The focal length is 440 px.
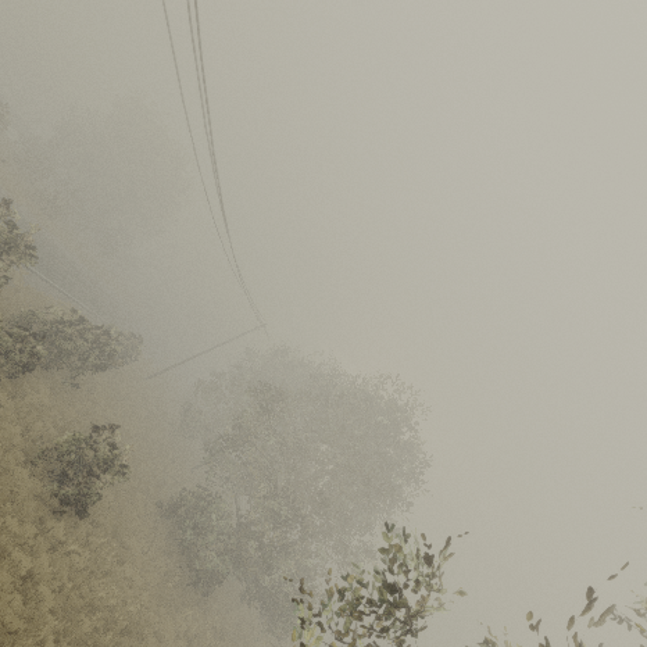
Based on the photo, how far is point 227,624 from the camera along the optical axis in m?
23.9

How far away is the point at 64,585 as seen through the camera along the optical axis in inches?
514

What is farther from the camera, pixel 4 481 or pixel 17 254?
pixel 17 254

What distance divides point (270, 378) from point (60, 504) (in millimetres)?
25367

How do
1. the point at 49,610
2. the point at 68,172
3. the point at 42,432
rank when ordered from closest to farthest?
1. the point at 49,610
2. the point at 42,432
3. the point at 68,172

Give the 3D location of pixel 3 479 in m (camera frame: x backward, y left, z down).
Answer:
(-12.70, 9.06, 4.37)

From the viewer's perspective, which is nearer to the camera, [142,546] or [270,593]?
[142,546]

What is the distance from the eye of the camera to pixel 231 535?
23270mm

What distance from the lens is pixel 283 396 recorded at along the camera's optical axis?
26305 mm

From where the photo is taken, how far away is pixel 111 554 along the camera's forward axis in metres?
15.5

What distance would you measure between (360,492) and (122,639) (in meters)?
13.4

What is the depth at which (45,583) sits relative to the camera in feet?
39.2

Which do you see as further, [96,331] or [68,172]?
[68,172]

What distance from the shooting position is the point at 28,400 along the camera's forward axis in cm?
1681

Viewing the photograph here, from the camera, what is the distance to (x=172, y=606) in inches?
758

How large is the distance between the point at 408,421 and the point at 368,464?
325cm

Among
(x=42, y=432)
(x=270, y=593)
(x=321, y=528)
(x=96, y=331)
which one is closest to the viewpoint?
(x=42, y=432)
